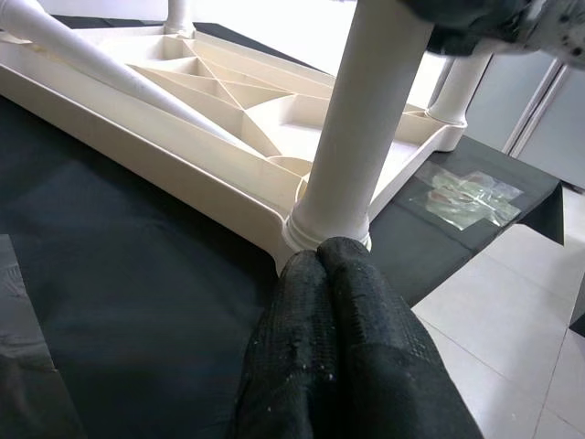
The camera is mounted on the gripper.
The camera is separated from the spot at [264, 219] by 25 centimetres.
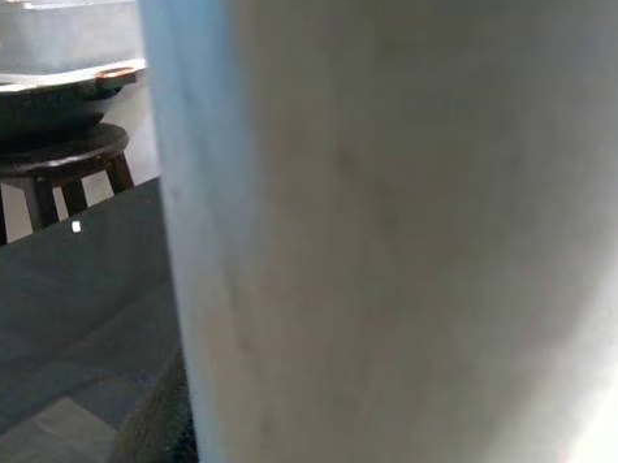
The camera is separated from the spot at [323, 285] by 5 centimetres.
